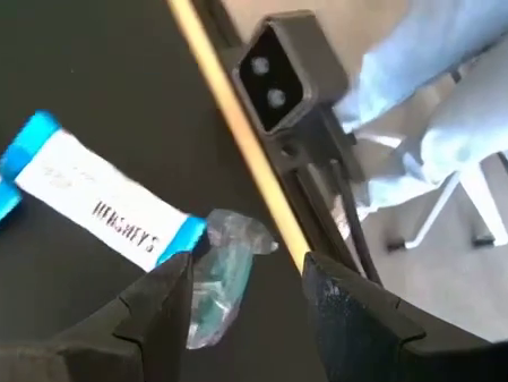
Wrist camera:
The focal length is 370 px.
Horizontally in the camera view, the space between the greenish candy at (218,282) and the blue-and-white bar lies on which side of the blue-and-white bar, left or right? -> right
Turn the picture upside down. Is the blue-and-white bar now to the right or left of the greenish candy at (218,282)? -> right
